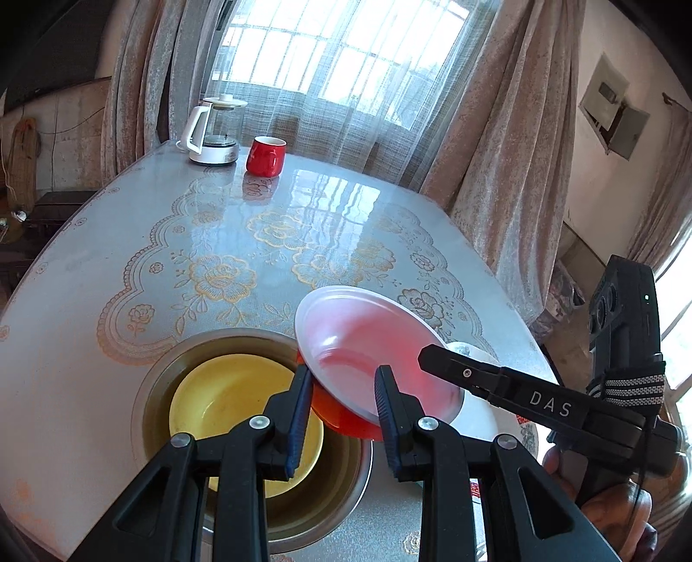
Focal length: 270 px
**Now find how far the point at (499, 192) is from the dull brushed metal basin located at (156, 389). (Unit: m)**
They're about 1.189 metres apart.

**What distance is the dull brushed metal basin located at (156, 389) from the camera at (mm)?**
It's roughly 150 millimetres from the lens.

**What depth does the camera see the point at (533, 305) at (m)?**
I'd estimate 1.308 metres.

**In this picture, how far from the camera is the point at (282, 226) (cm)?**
Depth: 44.1 centimetres.

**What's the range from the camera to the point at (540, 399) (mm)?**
It's about 81 millimetres away.

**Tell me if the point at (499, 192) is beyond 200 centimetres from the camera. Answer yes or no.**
no

